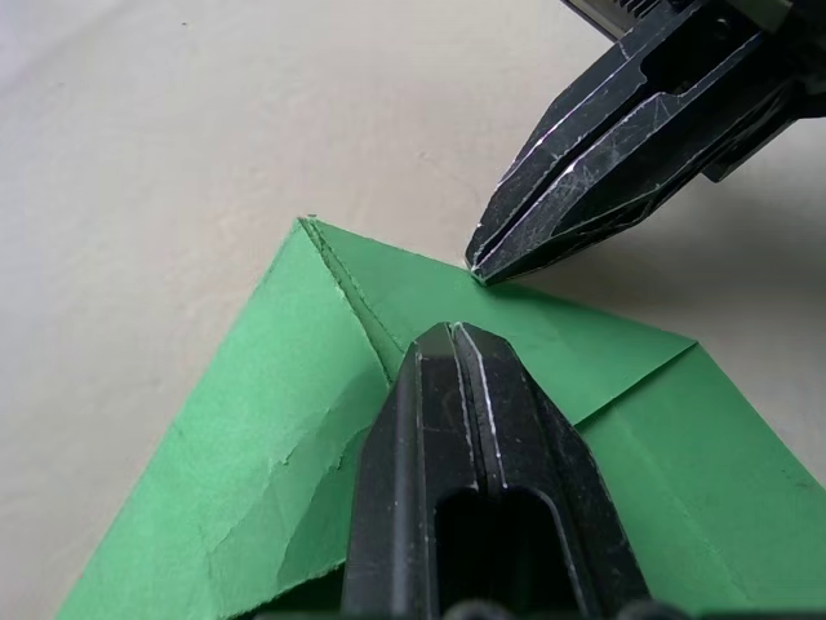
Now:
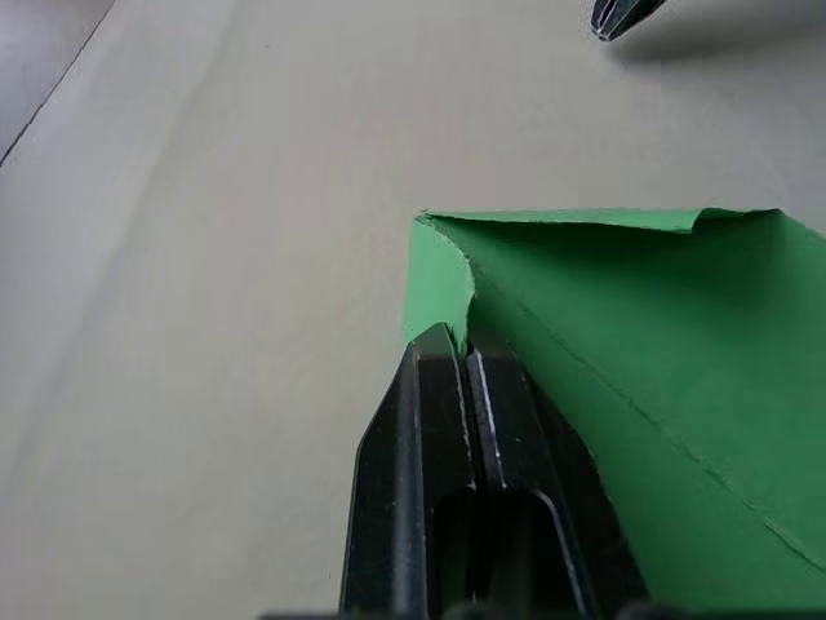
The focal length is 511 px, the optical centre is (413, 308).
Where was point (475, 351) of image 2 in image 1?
on the gripper
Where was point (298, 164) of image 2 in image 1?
[155, 180]
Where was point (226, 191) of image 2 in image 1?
[40, 189]
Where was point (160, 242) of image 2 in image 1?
out of view
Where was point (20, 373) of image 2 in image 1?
out of view
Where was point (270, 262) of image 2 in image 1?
[52, 308]
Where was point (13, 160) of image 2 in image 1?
out of view
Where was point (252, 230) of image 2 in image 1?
[49, 253]
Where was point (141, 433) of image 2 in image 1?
out of view
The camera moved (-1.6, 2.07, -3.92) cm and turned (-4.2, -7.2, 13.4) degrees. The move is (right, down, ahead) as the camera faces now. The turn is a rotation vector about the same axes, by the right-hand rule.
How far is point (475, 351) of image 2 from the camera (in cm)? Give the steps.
Same point in image 1: it moves with the camera, so can't triangulate
Depth ≈ 7.5 cm
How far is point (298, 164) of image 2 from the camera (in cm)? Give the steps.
Same point in image 1: (155, 180)
Lens distortion: small
Without the rotation = (155, 180) rotated by (4.2, 7.2, -13.4) degrees = (202, 202)
Disparity in x = 202 - 298 = -96 px
Pixels from centre = 202 - 413 = -211 px
Depth = (focal length × move right - pixels from centre × move ahead) / disparity = (511 × (-1.6) - (-211) × (-3.92)) / (-96) = (-817.6 - 827.12) / (-96) = -1644.72 / (-96) = 17.1 cm
